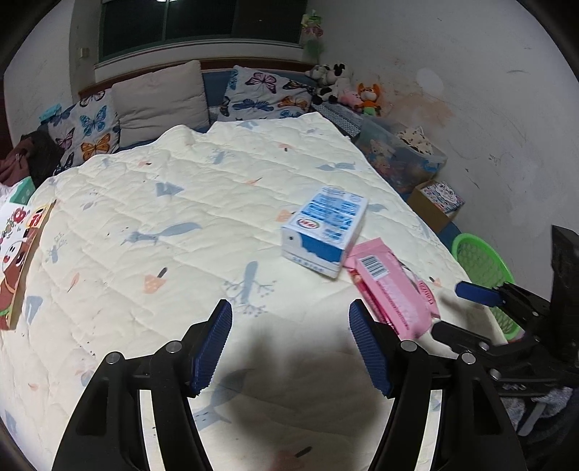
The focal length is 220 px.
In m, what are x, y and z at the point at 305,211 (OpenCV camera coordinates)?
(0.017, -0.036, 0.231)

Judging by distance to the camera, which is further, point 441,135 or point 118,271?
point 441,135

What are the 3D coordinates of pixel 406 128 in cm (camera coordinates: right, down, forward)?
(63.9, -64.5, 96.9)

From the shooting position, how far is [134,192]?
0.912 ft

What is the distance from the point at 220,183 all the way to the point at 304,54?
2.258 meters

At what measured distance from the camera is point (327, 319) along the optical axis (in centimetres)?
20.3

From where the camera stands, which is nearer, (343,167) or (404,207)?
(404,207)

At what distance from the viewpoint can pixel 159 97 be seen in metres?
0.938

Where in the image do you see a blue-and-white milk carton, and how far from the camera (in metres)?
(324, 230), 0.210 metres

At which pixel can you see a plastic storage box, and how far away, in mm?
(398, 156), 874 mm

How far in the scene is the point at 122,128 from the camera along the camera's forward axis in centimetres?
95.6

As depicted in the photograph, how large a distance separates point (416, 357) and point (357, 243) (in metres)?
0.214

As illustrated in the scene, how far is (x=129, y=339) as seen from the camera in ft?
0.510

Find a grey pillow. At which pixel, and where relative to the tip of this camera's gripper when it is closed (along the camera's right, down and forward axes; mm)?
(159, 98), offset (-768, -915, 812)

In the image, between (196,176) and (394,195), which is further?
(394,195)

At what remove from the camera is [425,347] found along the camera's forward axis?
191 millimetres

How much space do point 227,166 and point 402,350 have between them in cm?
35.5

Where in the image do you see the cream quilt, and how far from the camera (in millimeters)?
[181, 225], 251 millimeters

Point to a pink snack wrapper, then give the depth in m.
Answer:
(393, 290), 0.208 m

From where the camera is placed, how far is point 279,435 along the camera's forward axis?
0.129 m

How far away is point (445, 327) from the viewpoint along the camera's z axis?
0.131m

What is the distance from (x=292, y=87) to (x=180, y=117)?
0.773 metres

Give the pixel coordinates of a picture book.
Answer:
(18,261)
